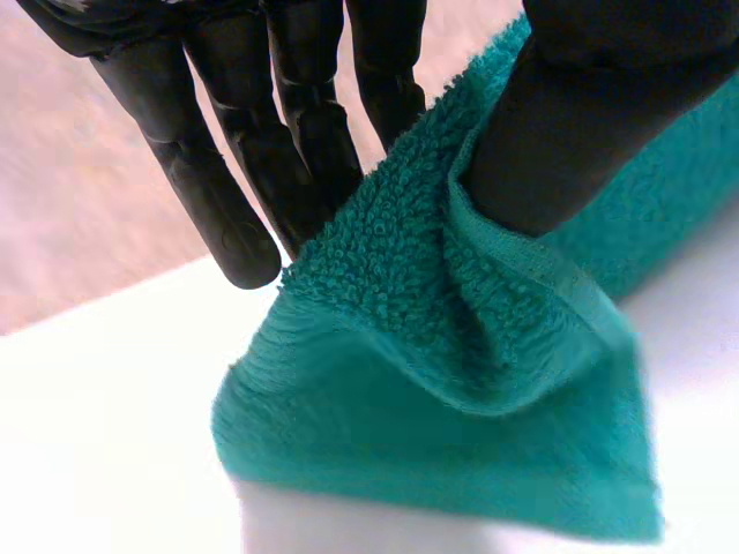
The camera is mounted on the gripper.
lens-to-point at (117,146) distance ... 58cm
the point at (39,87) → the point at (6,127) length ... 6cm
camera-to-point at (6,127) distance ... 54cm
